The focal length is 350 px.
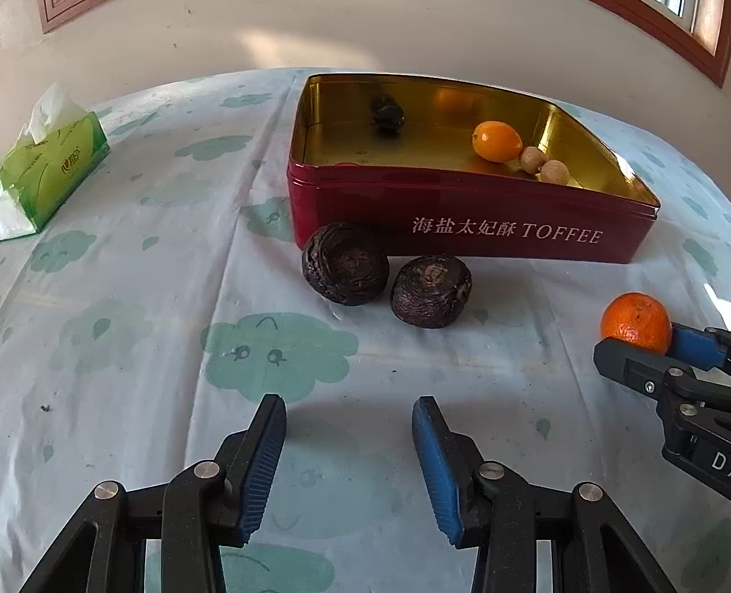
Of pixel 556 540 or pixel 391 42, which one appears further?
pixel 391 42

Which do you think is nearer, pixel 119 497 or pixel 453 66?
pixel 119 497

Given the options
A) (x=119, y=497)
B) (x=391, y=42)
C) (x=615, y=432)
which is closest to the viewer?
(x=119, y=497)

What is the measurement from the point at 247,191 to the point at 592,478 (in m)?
0.25

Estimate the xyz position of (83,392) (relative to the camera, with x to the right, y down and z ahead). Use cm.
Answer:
(-13.1, 4.3, 11.8)

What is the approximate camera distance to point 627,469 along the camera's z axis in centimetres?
10.9

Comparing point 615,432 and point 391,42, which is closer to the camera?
point 615,432

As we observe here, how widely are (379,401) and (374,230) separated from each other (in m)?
0.08

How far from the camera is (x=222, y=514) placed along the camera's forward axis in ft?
0.20

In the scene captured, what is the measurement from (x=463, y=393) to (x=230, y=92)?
436 millimetres

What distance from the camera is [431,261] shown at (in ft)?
0.49

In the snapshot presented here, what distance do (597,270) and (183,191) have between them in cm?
28.5

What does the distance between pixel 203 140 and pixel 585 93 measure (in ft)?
2.28

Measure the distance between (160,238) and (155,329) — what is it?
0.07 meters

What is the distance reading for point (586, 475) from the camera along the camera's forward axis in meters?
0.11

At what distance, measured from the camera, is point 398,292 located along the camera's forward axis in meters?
0.15

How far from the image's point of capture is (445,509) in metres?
0.07

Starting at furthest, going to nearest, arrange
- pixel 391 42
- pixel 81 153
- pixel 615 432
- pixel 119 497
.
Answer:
pixel 391 42
pixel 81 153
pixel 615 432
pixel 119 497

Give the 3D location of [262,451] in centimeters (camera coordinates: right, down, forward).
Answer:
(-2.8, 4.2, 8.6)

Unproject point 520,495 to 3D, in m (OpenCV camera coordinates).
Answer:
(0.036, 0.045, 0.065)

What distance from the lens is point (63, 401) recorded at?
11.3 centimetres

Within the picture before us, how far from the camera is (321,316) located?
154 millimetres

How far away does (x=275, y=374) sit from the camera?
0.14 meters
